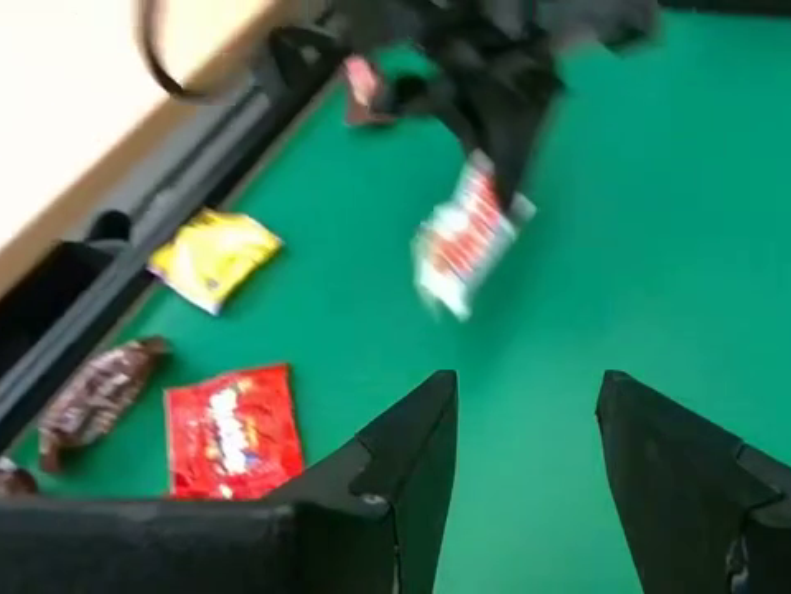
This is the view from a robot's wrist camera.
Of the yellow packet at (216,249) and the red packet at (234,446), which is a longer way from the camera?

The yellow packet

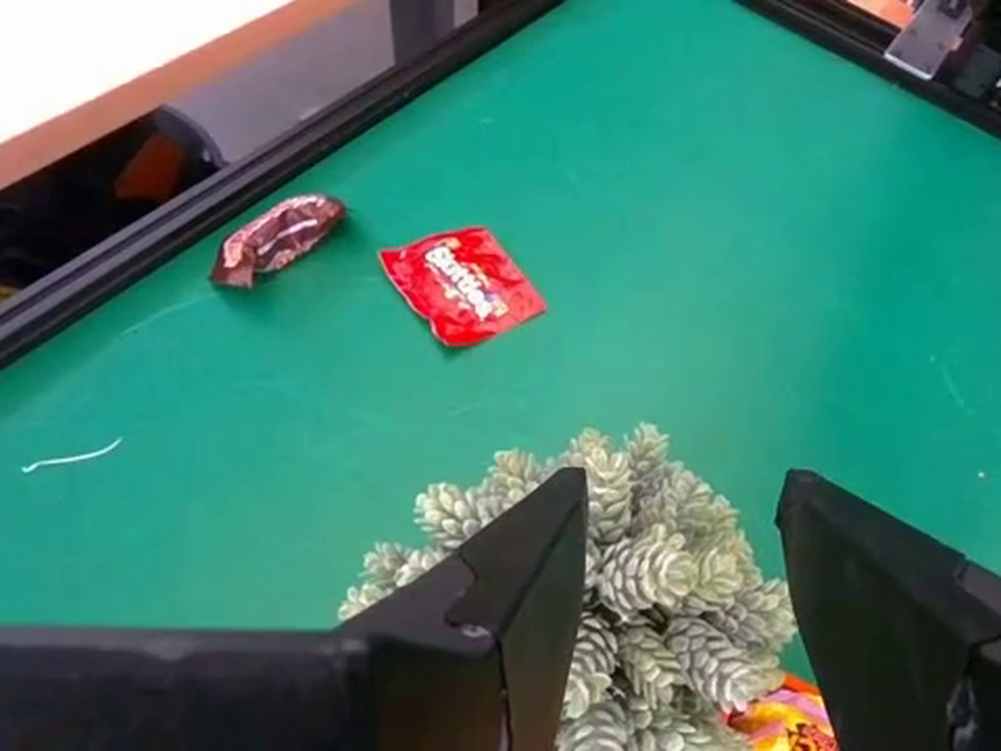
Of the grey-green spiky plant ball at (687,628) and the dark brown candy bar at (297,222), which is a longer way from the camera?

The dark brown candy bar

